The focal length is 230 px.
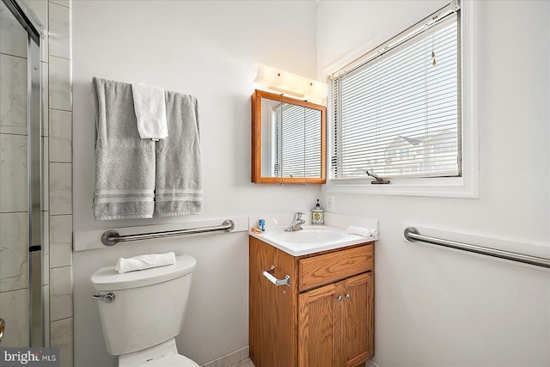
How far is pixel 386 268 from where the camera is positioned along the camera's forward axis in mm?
1336

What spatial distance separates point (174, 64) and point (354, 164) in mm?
1285

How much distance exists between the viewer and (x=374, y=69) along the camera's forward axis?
1.46 metres

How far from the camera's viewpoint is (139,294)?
39.5 inches

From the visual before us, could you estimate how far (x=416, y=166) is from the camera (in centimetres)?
122

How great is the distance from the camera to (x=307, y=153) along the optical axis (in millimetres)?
1687

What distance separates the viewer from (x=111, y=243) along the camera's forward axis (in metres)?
1.12

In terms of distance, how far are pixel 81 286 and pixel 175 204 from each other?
568 millimetres

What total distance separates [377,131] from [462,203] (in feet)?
2.01

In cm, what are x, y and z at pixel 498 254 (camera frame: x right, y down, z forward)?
(86, 27, 88)

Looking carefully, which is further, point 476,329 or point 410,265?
point 410,265

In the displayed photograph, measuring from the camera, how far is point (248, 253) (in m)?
1.52

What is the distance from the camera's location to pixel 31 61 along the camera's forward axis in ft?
3.14

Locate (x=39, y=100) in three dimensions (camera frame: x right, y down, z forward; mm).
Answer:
(-1013, -358, 984)

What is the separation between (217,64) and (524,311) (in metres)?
1.88

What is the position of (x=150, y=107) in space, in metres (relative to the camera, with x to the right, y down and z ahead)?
(-0.61, -0.37, 1.12)

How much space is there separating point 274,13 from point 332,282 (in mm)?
1827

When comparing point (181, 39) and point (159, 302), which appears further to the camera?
point (181, 39)

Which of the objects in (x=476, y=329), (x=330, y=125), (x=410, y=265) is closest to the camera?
(x=476, y=329)

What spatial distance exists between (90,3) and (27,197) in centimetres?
96

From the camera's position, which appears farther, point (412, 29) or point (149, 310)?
point (412, 29)

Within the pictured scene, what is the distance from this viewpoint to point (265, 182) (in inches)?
59.6

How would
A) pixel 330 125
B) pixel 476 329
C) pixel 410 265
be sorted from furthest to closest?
pixel 330 125 → pixel 410 265 → pixel 476 329
